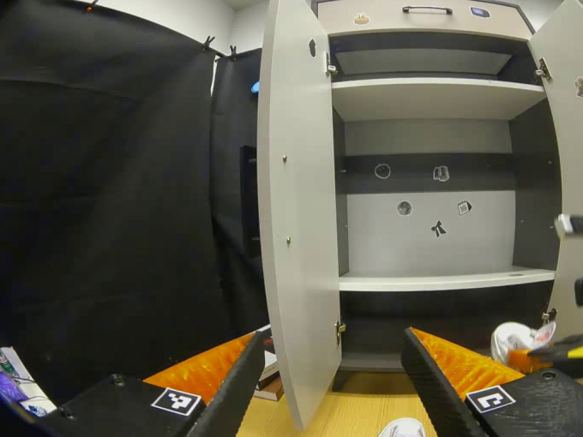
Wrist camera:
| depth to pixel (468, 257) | 25.7 inches. |
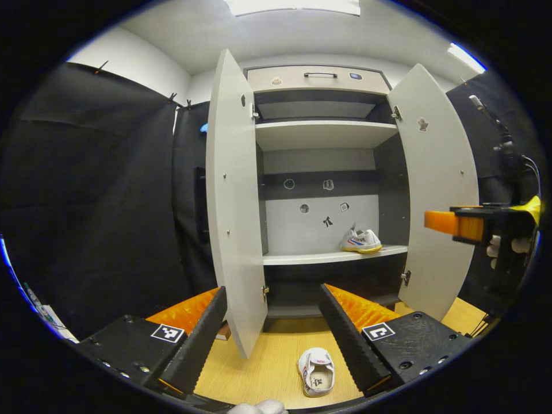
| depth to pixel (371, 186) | 28.8 inches. |
